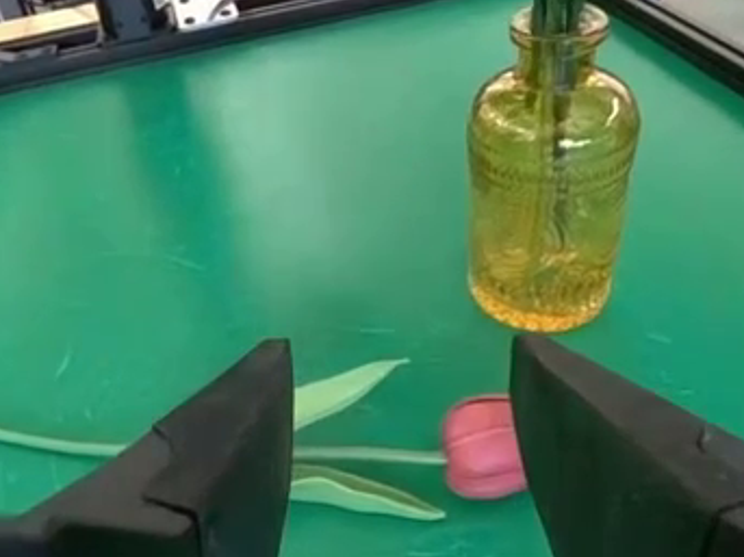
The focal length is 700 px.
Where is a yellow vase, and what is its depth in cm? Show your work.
Location: (554, 193)
Edge pixels: (469, 169), (630, 169)
Span in the image = 630 - 469 = 161 px
Actual span ≈ 5.2 cm
Distance = focal length × actual span / span in the image = 700 × 5.2 / 161 = 22.6 cm
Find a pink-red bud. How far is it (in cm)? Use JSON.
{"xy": [484, 447], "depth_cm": 23.5}
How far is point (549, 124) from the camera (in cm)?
22.0
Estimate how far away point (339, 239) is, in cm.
37.2
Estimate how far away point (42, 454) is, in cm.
28.9
